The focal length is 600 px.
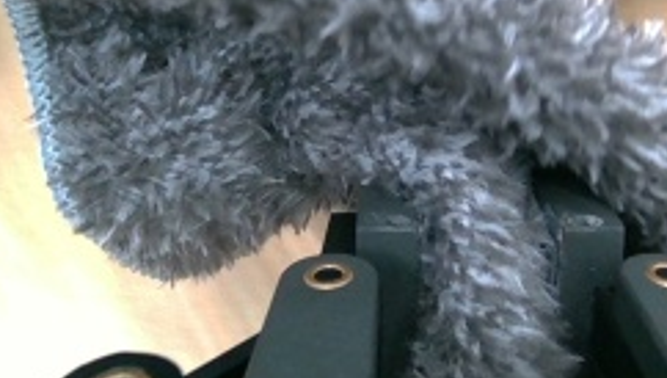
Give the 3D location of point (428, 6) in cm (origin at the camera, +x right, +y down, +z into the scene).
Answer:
(1.2, -2.4, 7.6)

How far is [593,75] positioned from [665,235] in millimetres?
25

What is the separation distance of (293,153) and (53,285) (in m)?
0.116

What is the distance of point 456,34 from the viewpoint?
7.6cm

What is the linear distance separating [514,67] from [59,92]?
6.8cm

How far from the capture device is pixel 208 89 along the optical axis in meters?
0.095

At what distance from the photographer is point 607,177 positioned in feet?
0.261

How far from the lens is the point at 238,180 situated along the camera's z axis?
0.330 ft

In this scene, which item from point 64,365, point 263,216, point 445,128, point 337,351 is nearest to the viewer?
point 337,351

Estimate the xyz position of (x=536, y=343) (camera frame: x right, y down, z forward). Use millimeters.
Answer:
(25, 19, 72)

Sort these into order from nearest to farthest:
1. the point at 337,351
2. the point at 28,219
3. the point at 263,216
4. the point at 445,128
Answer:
the point at 337,351 → the point at 445,128 → the point at 263,216 → the point at 28,219

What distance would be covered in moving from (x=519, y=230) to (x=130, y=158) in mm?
60

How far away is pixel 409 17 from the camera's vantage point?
77 mm

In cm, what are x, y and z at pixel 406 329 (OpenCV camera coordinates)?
(1.0, 1.8, 7.8)

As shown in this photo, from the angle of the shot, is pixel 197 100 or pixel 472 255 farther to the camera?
pixel 197 100

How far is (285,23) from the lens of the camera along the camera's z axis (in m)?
0.083

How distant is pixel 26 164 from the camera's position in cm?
20.3

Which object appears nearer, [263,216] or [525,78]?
[525,78]

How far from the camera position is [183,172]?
0.326ft

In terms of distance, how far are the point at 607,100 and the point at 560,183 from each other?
1.3 cm

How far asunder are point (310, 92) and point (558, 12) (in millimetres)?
38

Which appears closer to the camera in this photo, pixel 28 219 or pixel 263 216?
pixel 263 216

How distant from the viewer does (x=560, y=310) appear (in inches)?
2.94
